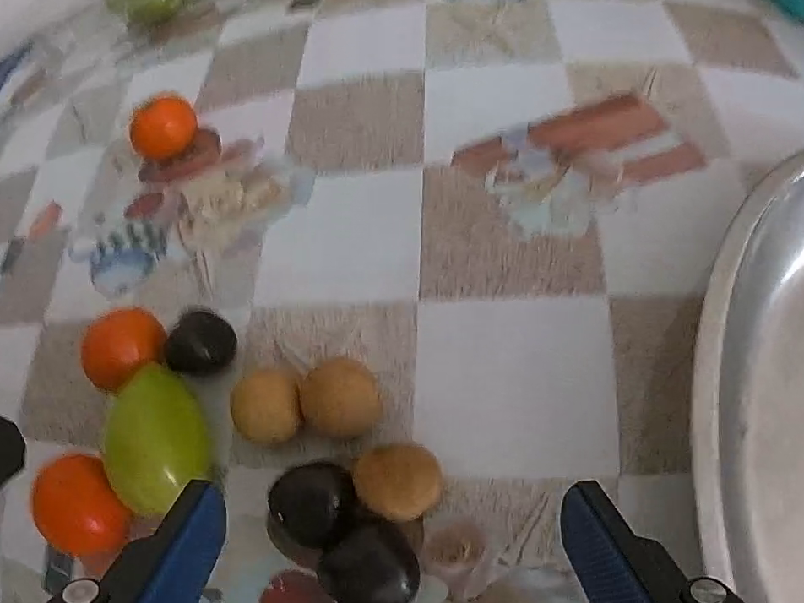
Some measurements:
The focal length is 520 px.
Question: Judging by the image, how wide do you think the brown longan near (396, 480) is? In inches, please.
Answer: 1.0

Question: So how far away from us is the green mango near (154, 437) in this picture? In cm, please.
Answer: 15.4

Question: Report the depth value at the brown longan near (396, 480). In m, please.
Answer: 0.144

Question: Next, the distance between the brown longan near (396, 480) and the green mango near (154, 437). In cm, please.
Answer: 7.9

